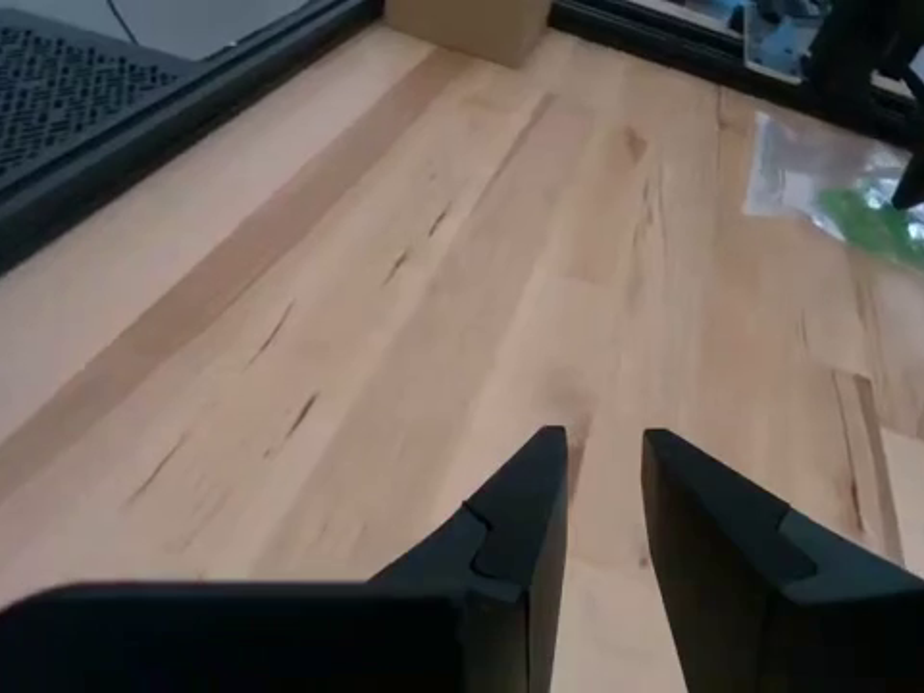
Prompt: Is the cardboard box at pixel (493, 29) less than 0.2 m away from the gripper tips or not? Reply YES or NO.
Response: NO

